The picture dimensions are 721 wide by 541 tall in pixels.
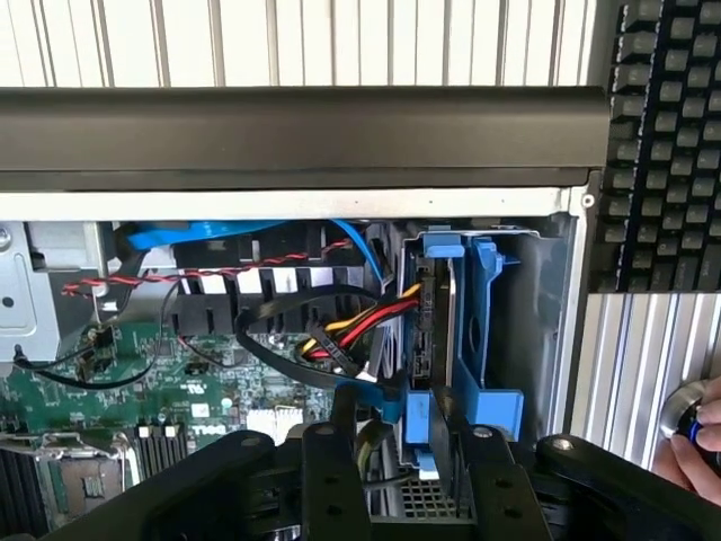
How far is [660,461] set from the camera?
0.396 metres

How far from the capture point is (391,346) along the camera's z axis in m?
0.266

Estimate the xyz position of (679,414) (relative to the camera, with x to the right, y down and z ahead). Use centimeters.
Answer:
(28.1, 12.2, 38.5)

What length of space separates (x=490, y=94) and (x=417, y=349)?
0.368 feet

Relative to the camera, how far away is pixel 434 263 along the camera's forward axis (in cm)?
19.7

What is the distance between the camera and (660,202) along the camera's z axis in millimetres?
311

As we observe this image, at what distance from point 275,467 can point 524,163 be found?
13.6 cm

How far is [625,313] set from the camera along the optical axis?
1.223ft

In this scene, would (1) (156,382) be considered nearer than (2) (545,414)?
No

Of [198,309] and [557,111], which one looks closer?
[557,111]

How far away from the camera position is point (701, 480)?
1.183 feet

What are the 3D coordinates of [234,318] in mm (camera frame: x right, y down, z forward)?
(-75, 26, 264)

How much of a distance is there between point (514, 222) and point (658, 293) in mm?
251

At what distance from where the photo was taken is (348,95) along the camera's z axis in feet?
0.536

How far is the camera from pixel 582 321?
18.7 cm

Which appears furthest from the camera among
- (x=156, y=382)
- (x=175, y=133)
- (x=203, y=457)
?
(x=156, y=382)

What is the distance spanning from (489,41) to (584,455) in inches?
12.28

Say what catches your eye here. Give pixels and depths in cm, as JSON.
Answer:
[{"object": "keyboard", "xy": [665, 147], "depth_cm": 30.1}, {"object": "disk", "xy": [433, 328], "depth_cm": 20.2}]
